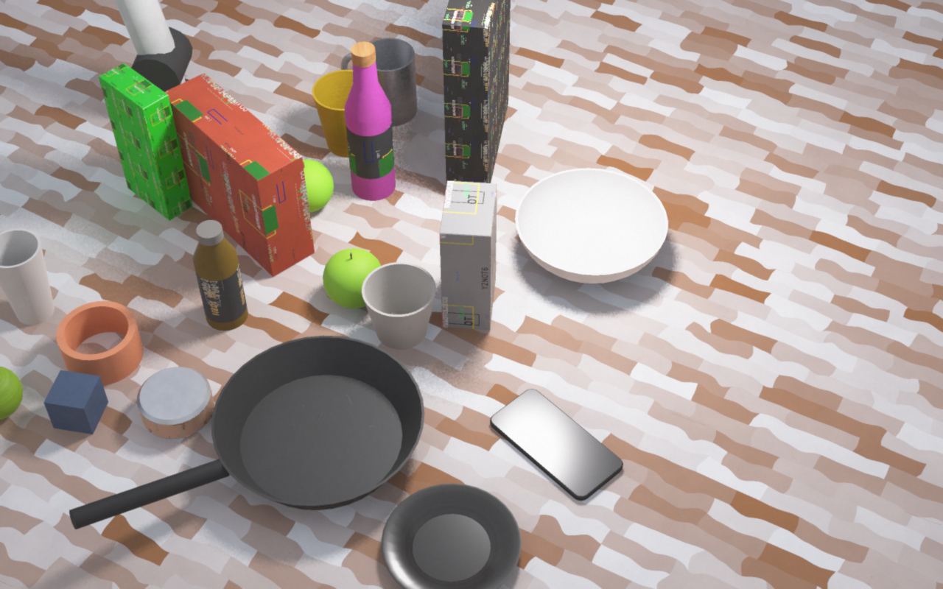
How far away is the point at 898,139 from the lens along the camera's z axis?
1901 millimetres

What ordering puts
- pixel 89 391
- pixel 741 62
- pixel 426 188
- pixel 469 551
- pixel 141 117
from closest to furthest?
1. pixel 469 551
2. pixel 89 391
3. pixel 141 117
4. pixel 426 188
5. pixel 741 62

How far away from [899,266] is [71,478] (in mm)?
1054

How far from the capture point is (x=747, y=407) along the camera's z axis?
1582 millimetres

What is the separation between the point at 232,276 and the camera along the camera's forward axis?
1608mm

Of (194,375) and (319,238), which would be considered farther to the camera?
(319,238)

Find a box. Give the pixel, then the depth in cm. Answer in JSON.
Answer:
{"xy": [468, 255], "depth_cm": 156.9}

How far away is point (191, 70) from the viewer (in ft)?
6.607

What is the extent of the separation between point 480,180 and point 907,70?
69.4cm

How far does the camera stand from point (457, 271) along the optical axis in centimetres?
159.1

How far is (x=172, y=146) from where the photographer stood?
1726mm

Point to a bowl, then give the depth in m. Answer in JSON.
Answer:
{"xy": [591, 224], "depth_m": 1.782}

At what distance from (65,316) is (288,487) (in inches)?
15.71

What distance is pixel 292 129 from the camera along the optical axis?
1.921 metres

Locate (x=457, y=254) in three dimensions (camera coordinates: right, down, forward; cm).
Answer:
(-1.7, -4.7, 157.0)

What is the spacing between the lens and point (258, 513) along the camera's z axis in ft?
4.875

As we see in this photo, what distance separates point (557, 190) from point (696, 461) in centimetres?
43.7

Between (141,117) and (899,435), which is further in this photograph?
(141,117)

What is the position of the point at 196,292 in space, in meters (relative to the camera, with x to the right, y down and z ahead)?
(-0.349, -0.002, 1.709)
